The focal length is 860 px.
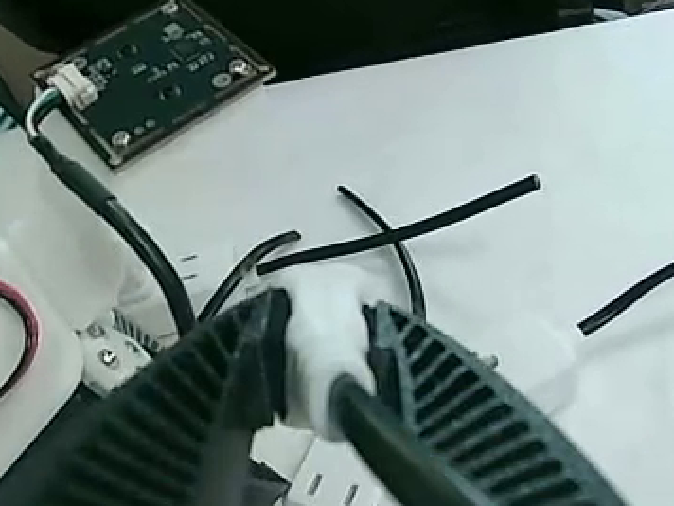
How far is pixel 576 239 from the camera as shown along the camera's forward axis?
33.8 centimetres

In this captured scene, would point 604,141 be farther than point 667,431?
Yes

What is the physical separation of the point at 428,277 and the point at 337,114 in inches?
5.48

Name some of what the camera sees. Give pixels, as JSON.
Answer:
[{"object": "white two-prong plug", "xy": [319, 321]}]

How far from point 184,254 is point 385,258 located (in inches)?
3.52

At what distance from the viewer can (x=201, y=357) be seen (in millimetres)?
114

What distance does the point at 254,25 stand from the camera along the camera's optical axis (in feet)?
1.928

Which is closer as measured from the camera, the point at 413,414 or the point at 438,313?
the point at 413,414

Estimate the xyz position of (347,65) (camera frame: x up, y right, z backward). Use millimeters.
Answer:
(137, 8, -621)

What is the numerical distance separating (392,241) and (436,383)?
0.822ft

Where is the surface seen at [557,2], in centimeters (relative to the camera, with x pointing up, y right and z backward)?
(17.9, 15.8, -60.5)

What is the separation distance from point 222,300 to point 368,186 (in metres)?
0.096

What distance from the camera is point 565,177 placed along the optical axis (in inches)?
14.43

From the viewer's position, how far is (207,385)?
109 mm

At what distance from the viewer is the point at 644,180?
0.351m

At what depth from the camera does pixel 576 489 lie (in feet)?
0.300

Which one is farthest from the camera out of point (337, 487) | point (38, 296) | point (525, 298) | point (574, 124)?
point (574, 124)

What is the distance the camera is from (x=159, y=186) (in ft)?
1.467
